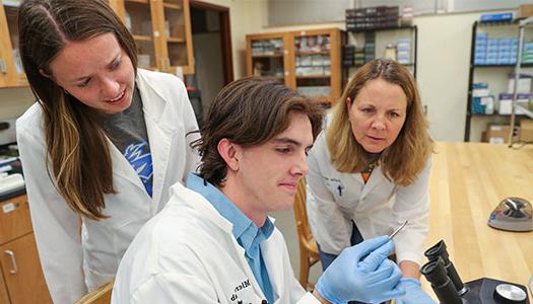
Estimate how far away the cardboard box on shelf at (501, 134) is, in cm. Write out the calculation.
Edges: (481, 133), (516, 134)
Physical size ≈ 37.7 cm
Apparent size = √((516 - 481)² + (134 - 133)²) = 35 px
Focal length ≈ 370 px
Depth = focal length × physical size / apparent size = 370 × 37.7 / 35 = 398.5 cm
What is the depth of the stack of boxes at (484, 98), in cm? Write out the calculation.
Edges: (482, 82), (482, 114)
Physical size ≈ 36.1 cm
Apparent size = 114 - 82 = 32 px
Depth = focal length × physical size / apparent size = 370 × 36.1 / 32 = 417.4 cm
